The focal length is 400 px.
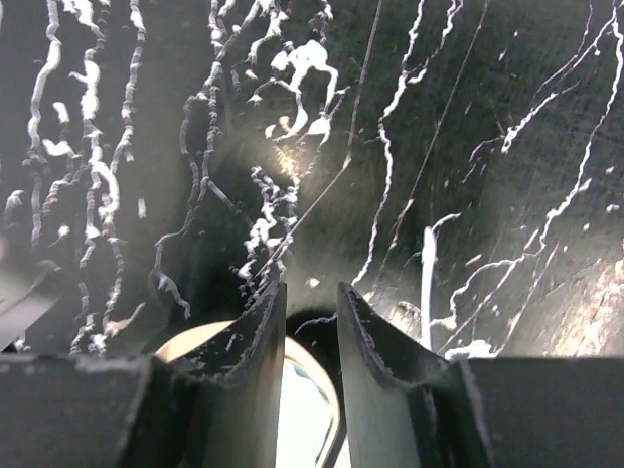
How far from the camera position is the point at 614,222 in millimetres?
152

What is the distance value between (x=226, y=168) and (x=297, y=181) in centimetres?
3.7

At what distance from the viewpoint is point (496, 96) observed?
155 mm

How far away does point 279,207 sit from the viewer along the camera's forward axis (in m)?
0.192

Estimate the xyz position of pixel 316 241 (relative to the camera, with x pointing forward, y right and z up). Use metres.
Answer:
(0.190, 0.002, -0.003)

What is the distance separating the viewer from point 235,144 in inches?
7.52

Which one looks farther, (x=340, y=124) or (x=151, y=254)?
(x=151, y=254)

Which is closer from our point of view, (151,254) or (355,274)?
(355,274)

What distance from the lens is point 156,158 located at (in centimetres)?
20.5

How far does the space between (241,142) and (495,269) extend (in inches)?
5.11

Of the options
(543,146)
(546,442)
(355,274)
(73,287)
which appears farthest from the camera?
(73,287)

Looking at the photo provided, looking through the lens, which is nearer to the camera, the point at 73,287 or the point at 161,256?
the point at 161,256

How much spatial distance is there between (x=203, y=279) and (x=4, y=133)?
5.84 inches

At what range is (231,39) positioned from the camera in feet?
0.593

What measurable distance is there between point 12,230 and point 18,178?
3.5 centimetres

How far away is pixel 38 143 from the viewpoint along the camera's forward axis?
0.225 metres

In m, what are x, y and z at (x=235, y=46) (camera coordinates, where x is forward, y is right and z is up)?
(0.181, -0.035, 0.086)

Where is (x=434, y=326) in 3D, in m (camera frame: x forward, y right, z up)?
(0.182, 0.057, -0.043)

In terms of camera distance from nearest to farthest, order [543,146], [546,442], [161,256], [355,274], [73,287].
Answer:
1. [546,442]
2. [543,146]
3. [355,274]
4. [161,256]
5. [73,287]

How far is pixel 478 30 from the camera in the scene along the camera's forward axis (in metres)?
0.152

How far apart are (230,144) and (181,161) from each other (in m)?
0.030

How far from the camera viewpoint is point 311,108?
0.177 metres

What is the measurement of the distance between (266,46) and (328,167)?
6.1cm
